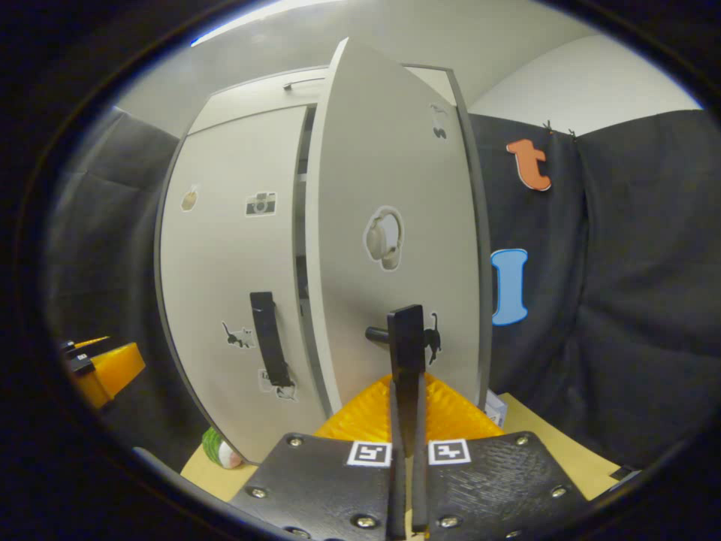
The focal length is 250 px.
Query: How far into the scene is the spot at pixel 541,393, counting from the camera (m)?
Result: I'd say 0.877 metres.
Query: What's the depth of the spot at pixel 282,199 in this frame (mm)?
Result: Approximately 306 millimetres.
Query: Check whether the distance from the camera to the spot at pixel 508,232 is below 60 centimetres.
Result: No.
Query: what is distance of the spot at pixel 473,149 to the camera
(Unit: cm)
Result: Somewhere near 30.4 centimetres.
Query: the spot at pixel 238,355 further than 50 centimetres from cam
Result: No.
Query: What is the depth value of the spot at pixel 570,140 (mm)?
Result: The depth is 689 millimetres.
